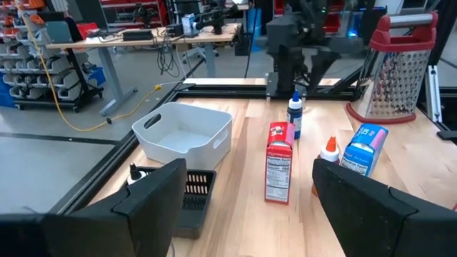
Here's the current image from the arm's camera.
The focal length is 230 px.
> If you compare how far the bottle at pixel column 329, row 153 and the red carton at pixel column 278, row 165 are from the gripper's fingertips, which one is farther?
The bottle
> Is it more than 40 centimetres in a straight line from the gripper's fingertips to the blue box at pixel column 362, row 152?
No
